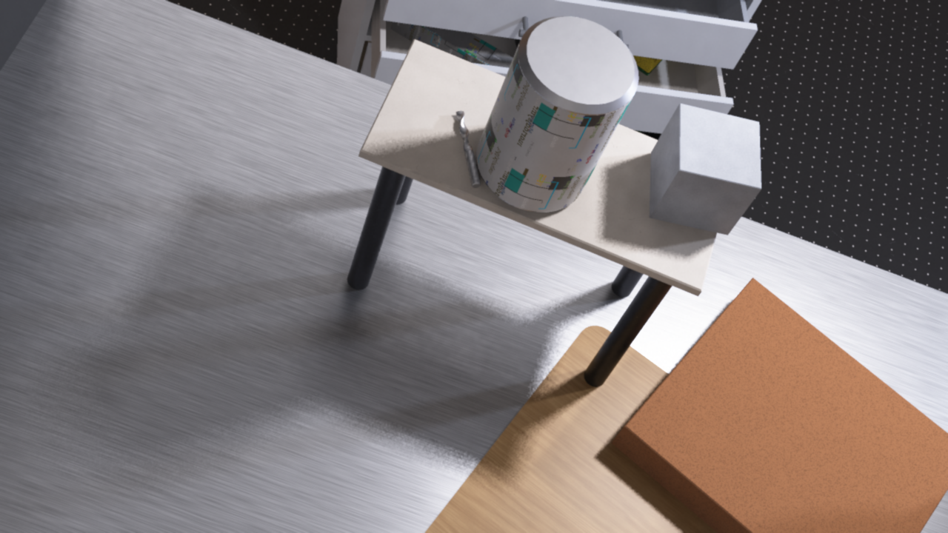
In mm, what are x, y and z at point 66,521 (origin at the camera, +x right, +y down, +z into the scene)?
(-256, 160, 850)

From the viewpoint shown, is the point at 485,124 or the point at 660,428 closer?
the point at 485,124

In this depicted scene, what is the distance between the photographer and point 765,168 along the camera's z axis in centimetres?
243.0

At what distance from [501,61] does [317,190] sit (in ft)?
3.478

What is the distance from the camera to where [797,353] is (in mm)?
1017

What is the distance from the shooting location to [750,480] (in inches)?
37.37

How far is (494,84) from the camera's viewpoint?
911 mm

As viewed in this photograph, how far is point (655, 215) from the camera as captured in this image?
0.879 meters

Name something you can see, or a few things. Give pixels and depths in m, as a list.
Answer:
- block [705,169]: 0.843 m

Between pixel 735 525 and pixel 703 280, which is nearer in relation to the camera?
pixel 703 280

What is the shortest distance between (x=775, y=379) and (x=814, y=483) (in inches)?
3.26

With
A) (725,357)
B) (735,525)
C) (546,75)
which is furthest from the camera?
(725,357)

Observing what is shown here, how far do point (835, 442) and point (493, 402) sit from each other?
0.825 ft

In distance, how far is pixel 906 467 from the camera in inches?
38.85

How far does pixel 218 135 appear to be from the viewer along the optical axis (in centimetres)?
103.2

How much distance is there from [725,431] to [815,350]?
111 mm

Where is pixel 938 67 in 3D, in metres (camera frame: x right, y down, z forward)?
(0.921, -0.395, 2.682)

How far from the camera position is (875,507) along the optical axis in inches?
37.88
